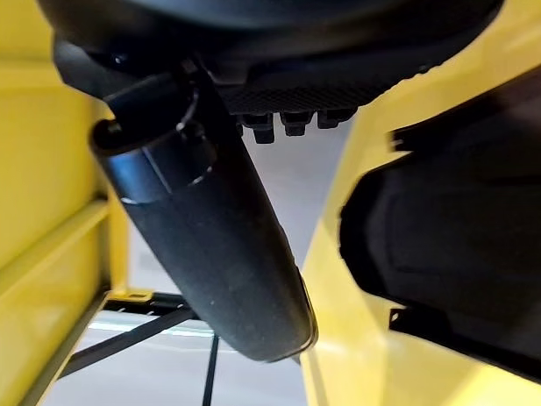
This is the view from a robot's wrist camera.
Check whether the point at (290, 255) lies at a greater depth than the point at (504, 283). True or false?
false
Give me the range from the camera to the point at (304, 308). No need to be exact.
3 in
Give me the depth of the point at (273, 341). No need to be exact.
3 in
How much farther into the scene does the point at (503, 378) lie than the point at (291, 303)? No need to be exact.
3 in
